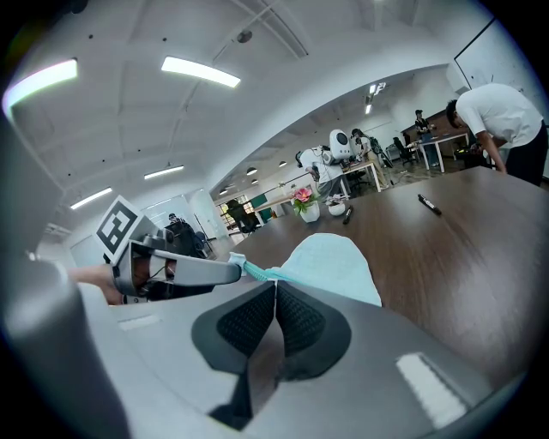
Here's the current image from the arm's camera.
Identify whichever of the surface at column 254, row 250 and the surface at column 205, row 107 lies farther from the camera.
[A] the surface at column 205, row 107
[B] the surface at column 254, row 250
A
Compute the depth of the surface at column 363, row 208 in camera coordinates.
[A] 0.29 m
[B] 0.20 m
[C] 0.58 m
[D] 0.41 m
D
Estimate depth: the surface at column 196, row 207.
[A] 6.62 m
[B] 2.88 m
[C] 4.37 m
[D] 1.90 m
C
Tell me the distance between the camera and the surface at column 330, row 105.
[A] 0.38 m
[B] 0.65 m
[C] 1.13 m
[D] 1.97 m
D
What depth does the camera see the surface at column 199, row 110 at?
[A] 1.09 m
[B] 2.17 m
B
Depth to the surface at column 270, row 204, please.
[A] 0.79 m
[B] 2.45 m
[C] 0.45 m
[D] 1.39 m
B
